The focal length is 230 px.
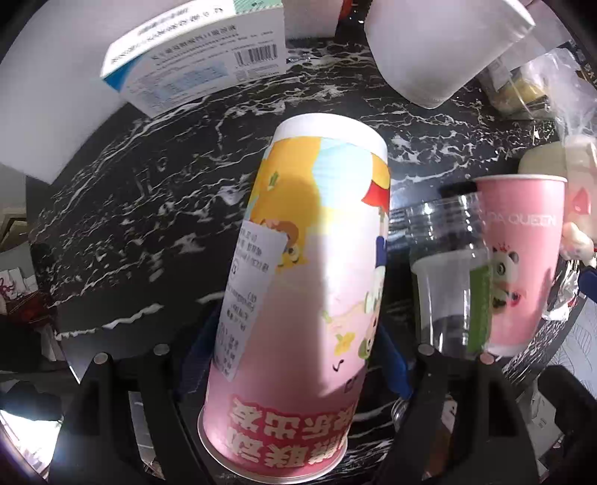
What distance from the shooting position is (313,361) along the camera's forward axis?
0.069m

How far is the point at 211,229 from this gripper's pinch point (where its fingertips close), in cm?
7.4

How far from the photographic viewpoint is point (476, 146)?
150 mm

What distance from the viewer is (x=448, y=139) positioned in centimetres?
15.0

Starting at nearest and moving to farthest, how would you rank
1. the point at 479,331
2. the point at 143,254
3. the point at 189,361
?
the point at 189,361
the point at 479,331
the point at 143,254

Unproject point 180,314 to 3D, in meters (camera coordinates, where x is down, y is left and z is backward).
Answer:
(0.059, 0.089, -0.156)

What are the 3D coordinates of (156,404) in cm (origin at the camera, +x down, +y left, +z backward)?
(4.8, 4.0, -4.4)

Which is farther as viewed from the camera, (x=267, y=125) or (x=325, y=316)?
(x=267, y=125)

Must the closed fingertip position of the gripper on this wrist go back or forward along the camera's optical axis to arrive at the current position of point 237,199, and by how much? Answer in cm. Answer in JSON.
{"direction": "forward", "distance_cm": 2.2}

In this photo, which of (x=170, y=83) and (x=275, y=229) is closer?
(x=275, y=229)

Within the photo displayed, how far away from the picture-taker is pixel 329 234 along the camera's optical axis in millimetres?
75

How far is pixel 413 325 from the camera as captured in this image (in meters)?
0.156

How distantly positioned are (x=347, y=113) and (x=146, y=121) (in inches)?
6.62

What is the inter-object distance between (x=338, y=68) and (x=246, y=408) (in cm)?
22.4

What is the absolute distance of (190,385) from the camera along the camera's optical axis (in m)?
0.067

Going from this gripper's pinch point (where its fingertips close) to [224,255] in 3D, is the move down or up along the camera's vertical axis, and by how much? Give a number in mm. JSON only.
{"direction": "up", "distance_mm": 23}

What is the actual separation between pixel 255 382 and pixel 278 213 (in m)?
0.060

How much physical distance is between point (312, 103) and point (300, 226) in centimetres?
12.2

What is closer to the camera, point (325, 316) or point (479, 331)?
point (325, 316)

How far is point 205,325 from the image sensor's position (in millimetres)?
87

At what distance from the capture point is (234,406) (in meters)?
0.069

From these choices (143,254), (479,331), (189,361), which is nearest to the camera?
(189,361)

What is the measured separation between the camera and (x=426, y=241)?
0.112 metres

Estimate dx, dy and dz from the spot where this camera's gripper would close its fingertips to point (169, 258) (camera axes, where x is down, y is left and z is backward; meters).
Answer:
(-0.020, 0.094, -0.024)

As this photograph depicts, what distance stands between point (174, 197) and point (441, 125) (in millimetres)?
226

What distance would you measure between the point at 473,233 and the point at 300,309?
0.338 ft

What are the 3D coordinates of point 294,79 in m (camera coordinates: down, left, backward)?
(-0.125, 0.000, -0.149)
